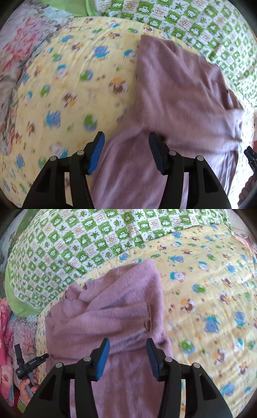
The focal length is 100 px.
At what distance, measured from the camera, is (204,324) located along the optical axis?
0.453 feet

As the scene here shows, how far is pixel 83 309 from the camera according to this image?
0.887 feet

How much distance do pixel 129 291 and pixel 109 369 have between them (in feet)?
0.569

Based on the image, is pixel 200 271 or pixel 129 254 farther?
pixel 129 254

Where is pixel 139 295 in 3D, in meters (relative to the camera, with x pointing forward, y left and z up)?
(0.196, -0.023, 0.038)

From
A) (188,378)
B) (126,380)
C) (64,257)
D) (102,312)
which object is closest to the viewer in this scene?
(188,378)

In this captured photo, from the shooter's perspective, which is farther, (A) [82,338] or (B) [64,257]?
(B) [64,257]

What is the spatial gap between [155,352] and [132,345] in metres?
0.100

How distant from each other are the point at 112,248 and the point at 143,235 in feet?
0.374

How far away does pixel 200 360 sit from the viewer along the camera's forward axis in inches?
4.61

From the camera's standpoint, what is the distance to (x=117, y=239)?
0.841 ft

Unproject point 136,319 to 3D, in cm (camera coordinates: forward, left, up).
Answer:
(18.5, -1.7, -0.9)

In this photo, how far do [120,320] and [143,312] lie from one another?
0.050m

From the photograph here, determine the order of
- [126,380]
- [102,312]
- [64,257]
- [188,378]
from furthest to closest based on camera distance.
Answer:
[64,257]
[102,312]
[126,380]
[188,378]

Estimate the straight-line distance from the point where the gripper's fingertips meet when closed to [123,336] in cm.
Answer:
5.2

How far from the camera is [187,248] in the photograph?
19.6cm

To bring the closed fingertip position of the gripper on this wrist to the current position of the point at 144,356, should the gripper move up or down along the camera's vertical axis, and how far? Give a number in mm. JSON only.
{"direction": "down", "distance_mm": 37}

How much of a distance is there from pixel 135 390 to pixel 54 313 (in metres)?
0.390

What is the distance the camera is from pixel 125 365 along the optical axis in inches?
6.93

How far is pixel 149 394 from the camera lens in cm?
12.4

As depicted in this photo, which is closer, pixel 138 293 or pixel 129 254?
pixel 138 293

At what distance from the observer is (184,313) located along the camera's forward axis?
164 millimetres

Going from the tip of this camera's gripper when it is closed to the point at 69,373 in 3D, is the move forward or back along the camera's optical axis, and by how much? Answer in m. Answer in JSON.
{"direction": "back", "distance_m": 0.068}

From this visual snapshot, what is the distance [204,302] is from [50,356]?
0.503 meters

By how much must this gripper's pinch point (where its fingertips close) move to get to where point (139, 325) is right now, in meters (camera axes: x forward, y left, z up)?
(0.048, -0.020, 0.017)

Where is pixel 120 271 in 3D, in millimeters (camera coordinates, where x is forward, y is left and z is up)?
(230, 16, 106)

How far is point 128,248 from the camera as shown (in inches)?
11.32
